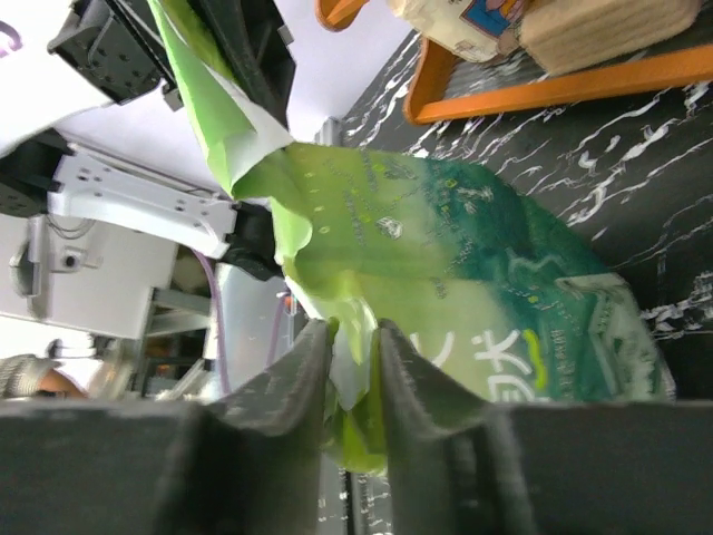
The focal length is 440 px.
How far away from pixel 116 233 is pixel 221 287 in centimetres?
168.6

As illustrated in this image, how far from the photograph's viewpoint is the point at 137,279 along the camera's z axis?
2.433 metres

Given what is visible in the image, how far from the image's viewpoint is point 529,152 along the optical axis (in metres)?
0.378

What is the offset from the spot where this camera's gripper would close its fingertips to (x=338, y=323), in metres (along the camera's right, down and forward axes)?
(-0.006, -0.002, -0.002)

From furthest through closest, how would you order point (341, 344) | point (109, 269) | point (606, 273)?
point (109, 269) → point (606, 273) → point (341, 344)

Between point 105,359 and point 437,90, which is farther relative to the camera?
point 105,359

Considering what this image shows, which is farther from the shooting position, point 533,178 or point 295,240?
point 533,178

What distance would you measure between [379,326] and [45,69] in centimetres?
34.7

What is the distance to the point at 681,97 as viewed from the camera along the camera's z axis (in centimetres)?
28.2

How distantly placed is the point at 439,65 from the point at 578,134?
224 mm

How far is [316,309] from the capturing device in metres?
0.158

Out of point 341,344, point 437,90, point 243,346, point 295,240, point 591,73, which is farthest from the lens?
point 243,346

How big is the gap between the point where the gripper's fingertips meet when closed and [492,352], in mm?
71

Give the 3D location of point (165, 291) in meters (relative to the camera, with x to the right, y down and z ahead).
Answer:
(-1.150, 0.113, 2.557)

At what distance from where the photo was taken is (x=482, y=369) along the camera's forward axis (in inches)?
7.08

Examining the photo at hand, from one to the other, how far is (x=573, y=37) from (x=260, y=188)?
0.862ft

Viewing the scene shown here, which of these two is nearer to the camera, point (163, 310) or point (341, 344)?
point (341, 344)

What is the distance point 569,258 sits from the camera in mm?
263

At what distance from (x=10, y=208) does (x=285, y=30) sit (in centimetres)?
39.9

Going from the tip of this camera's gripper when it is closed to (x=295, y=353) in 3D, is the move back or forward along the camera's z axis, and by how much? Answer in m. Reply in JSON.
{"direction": "back", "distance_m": 0.040}

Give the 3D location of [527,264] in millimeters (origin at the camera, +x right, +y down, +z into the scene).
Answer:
(90, -4, 236)

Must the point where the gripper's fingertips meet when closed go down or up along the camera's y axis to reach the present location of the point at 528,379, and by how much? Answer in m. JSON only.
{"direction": "down", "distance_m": 0.027}

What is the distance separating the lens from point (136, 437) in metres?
0.033

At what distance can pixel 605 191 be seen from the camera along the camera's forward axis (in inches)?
12.14

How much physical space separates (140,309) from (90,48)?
7.747 ft

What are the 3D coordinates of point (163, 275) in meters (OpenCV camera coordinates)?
(-1.156, 0.021, 2.542)

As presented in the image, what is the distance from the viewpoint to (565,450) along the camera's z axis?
0.032 m
